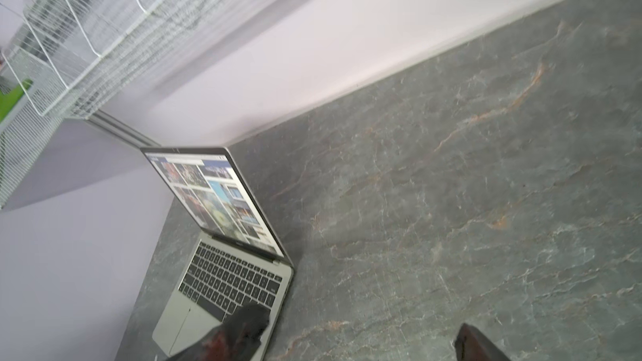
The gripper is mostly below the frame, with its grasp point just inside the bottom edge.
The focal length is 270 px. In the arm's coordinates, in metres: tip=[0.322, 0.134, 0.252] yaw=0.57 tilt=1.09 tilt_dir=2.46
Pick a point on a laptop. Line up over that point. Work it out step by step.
Laptop: at (240, 269)
Spot straight below the gripper: (463, 358)
Offset right in the picture ≈ -0.357 m
Offset up in the picture ≈ 0.133 m
Picture right, in the arm's axes = (cos(yaw), sin(yaw)) = (cos(0.57), sin(0.57)) = (0.842, 0.540)
Picture up, in the arm's axes = (-sin(yaw), cos(yaw)) = (-0.540, 0.842)
Move = offset right × picture right + offset up × picture up = -0.357 × (0.842, 0.540) + 0.133 × (-0.540, 0.842) = (-0.372, -0.081) m
Goal = tip + move = (0.322, 0.134) + (-0.372, -0.081) = (-0.050, 0.053) m
Distance to move = √((-0.372)² + (-0.081)²) = 0.381 m
Already lined up (within 0.02 m)? 0.381 ≥ 0.02, so no
